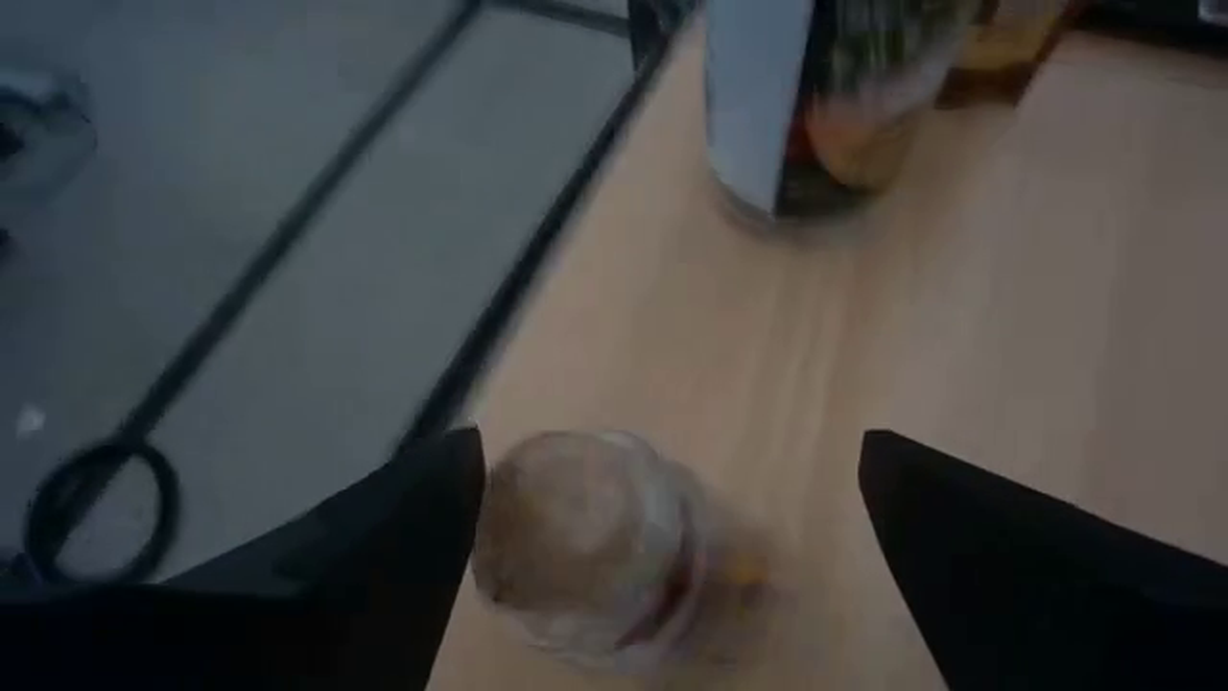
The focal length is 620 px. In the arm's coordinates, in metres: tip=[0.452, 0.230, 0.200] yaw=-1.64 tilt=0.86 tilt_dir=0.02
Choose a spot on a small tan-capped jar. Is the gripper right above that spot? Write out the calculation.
Small tan-capped jar: pixel (586, 557)
Where the gripper would land: (675, 459)
Gap right in the picture ~ -0.014 m
Gap up in the picture ~ -0.018 m
Picture right, in the arm's axes = (cos(yaw), sin(yaw)) = (cos(-1.64), sin(-1.64)) = (-0.069, -0.998)
Picture up, in the arm's axes = (-sin(yaw), cos(yaw)) = (0.998, -0.069)
Move = gap right * picture right + gap up * picture up = -0.014 * (-0.069, -0.998) + (-0.018) * (0.998, -0.069) = (-0.017, 0.015) m
New position = tip + move = (0.452, 0.230) + (-0.017, 0.015) = (0.435, 0.245) m
Distance to move = sqrt((-0.017)**2 + 0.015**2) = 0.023 m
Lined up (within 0.02 m)? 0.023 >= 0.02, so no
